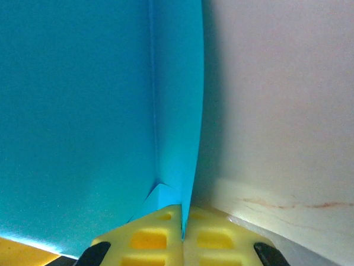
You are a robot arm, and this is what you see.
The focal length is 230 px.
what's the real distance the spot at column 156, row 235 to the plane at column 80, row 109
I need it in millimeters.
53 millimetres
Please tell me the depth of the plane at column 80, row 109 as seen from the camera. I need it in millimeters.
88 millimetres
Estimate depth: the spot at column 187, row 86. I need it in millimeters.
71 millimetres
